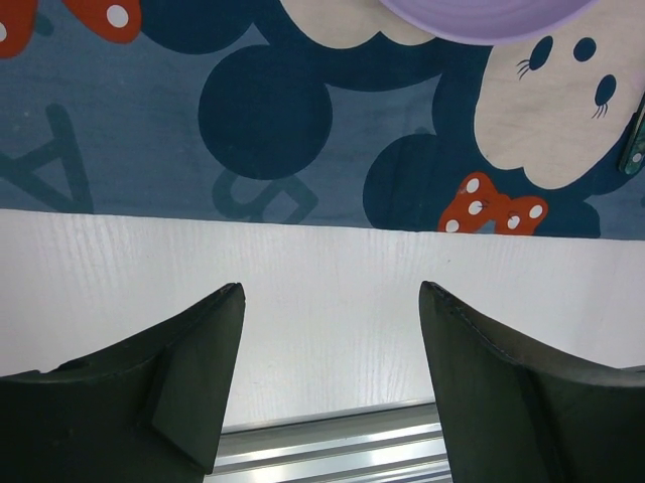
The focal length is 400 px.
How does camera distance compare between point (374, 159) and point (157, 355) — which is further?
point (374, 159)

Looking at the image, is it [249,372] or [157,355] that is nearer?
[157,355]

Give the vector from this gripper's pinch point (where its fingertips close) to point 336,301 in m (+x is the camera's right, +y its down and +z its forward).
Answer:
(0.005, 0.022, 0.125)

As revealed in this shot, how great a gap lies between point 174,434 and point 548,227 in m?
0.281

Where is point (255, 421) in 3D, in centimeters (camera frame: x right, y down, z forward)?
(-5.6, 13.8, 30.2)

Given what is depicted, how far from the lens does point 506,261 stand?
0.290 metres

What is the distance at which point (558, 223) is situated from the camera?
283 mm

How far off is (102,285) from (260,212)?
10.6 centimetres

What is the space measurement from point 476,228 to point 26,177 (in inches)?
10.67

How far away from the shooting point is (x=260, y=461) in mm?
317

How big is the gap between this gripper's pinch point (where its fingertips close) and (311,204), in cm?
10.2

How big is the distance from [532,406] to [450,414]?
0.165ft

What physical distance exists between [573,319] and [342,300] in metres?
0.205

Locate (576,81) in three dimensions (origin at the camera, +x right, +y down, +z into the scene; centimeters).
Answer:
(15.7, -10.1, 24.4)

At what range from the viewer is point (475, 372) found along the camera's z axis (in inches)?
3.59

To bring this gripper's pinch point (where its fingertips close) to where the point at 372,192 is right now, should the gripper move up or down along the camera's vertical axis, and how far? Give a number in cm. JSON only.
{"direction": "up", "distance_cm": 5.0}

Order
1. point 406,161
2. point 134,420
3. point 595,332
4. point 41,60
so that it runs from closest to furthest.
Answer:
point 134,420
point 41,60
point 406,161
point 595,332

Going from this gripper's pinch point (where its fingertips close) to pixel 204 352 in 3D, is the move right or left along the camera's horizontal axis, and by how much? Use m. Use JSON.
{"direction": "left", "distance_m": 0.034}

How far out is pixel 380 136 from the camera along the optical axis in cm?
23.4

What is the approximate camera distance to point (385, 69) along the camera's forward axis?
0.220 meters

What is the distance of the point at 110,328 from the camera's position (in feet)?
0.819

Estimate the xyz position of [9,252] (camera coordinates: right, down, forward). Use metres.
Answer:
(-0.180, 0.006, 0.220)

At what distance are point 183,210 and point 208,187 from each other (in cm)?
2.0

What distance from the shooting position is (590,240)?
29.8 cm

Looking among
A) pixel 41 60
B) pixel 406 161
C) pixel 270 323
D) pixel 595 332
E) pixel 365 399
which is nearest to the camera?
pixel 41 60

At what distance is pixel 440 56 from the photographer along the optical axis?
0.732 ft

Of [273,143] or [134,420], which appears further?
[273,143]
